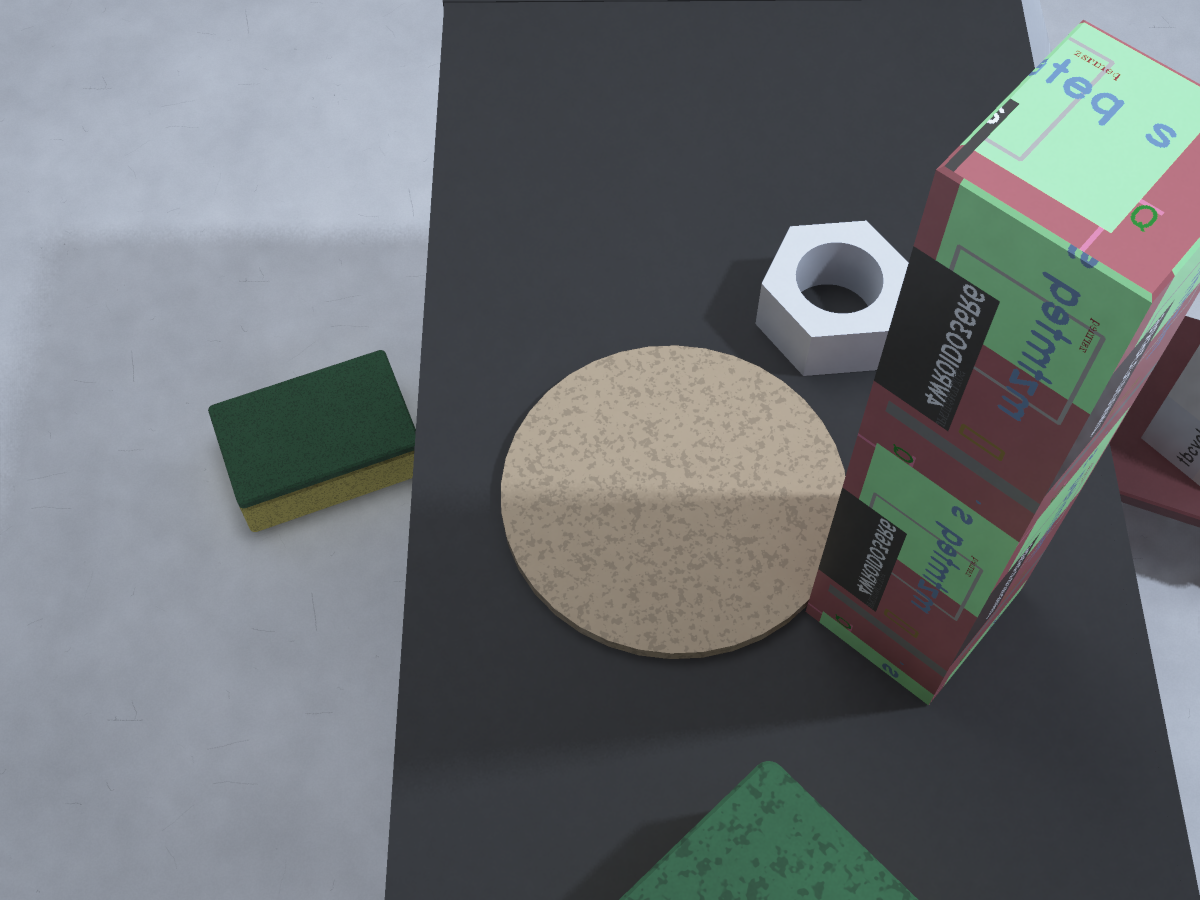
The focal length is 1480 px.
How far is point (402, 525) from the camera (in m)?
0.707
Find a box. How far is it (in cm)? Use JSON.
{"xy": [1014, 350], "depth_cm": 25.2}
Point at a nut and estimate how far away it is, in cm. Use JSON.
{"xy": [838, 265], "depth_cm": 43.3}
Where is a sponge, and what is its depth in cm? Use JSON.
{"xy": [315, 440], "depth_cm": 69.4}
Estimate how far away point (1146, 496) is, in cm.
63.9
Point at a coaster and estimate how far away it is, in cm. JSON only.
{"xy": [671, 501], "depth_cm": 40.1}
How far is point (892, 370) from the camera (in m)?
0.282
